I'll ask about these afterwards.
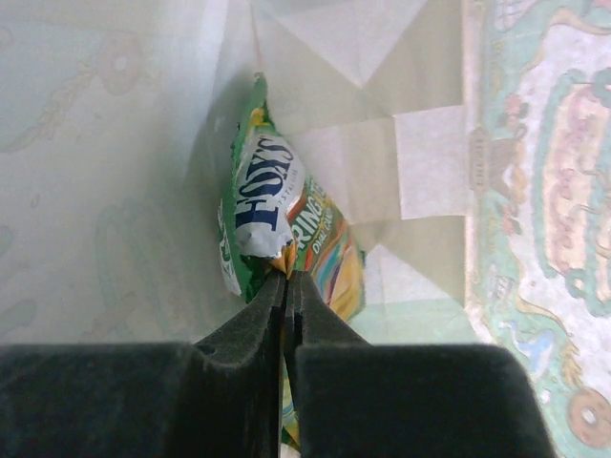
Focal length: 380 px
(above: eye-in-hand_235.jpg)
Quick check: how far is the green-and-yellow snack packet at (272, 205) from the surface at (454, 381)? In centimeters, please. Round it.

12

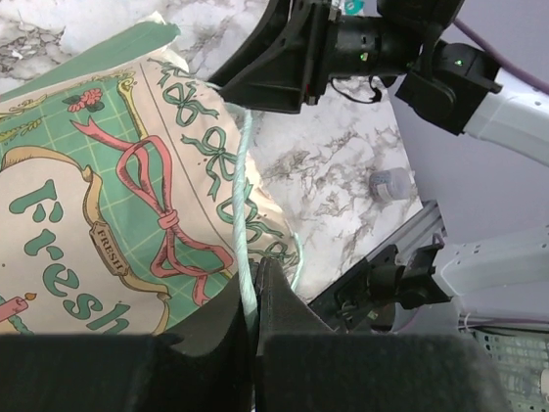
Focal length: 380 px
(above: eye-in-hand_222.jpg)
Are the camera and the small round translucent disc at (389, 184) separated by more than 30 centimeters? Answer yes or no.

yes

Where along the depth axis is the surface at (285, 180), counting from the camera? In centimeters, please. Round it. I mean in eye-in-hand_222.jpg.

57

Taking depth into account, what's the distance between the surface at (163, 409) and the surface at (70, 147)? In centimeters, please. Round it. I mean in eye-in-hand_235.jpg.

14

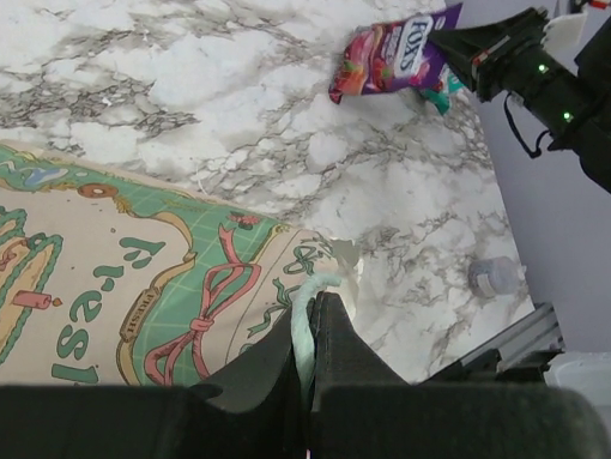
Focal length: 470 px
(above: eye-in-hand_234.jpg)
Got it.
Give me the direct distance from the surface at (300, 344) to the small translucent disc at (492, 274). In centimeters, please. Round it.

66

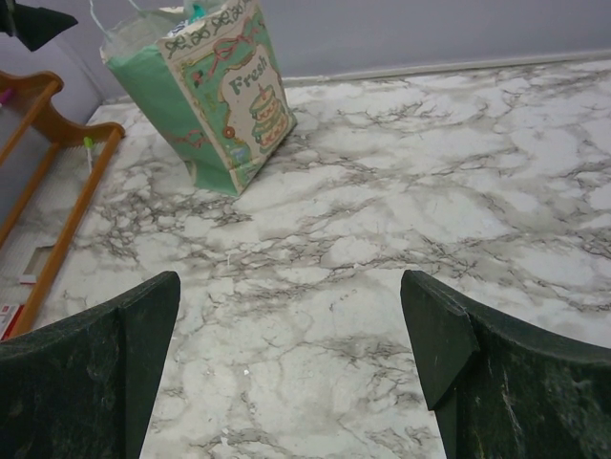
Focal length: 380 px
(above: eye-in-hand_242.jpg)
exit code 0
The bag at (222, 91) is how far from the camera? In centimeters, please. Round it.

52

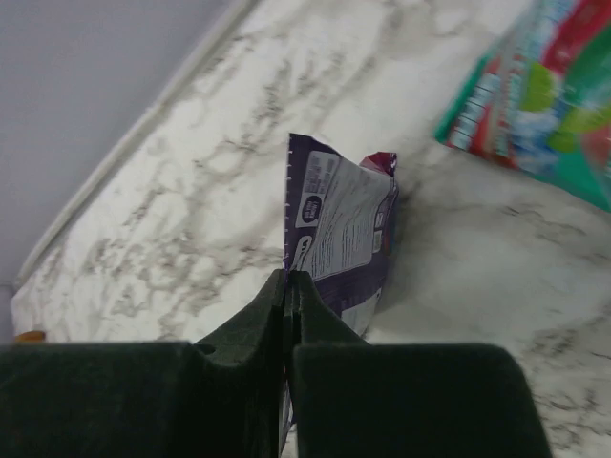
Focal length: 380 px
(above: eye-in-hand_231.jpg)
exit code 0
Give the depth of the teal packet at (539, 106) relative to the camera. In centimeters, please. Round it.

17

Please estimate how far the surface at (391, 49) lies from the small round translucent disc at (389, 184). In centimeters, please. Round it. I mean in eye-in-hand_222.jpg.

35

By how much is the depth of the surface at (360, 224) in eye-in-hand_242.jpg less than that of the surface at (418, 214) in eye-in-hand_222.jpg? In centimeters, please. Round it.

28

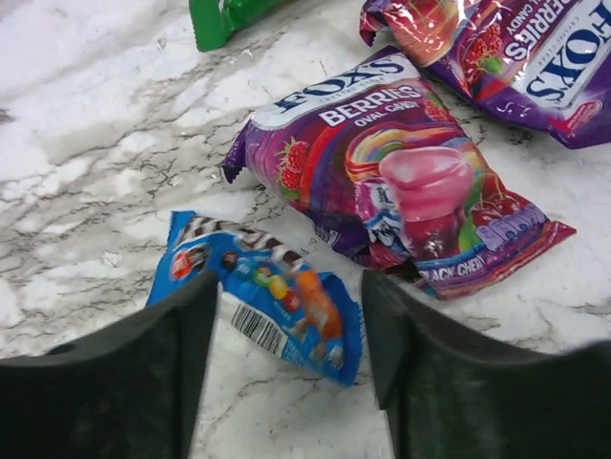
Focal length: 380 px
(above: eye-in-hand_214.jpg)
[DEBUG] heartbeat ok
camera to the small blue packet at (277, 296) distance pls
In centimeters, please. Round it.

15

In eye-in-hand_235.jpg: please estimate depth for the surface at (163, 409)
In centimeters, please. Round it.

3

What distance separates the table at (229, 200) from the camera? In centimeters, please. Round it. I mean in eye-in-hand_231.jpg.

36

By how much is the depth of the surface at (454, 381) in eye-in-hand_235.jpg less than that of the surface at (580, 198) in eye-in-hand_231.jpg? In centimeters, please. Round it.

15

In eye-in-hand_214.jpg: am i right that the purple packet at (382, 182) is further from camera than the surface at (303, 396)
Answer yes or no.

no

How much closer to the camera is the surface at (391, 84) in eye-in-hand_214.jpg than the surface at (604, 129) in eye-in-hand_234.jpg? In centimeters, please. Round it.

26

